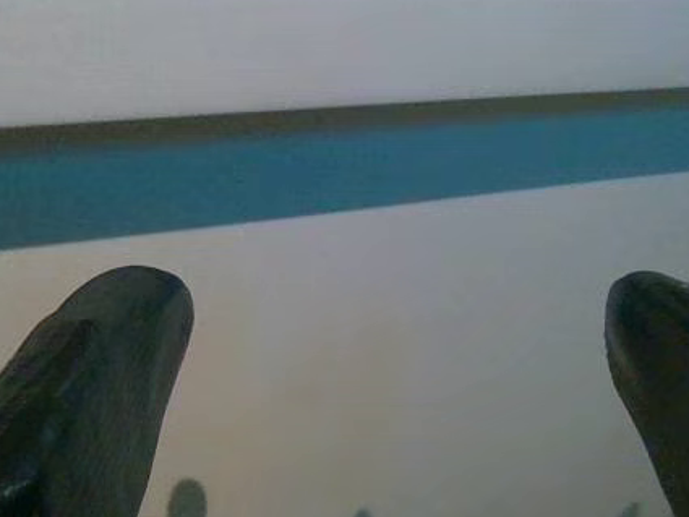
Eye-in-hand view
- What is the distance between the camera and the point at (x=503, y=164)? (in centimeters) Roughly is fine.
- Roughly 24 cm.
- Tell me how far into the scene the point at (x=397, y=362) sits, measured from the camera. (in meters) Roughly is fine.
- Roughly 0.29 m.
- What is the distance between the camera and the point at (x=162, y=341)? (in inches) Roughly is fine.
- Roughly 4 in.
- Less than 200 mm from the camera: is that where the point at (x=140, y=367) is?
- Yes.
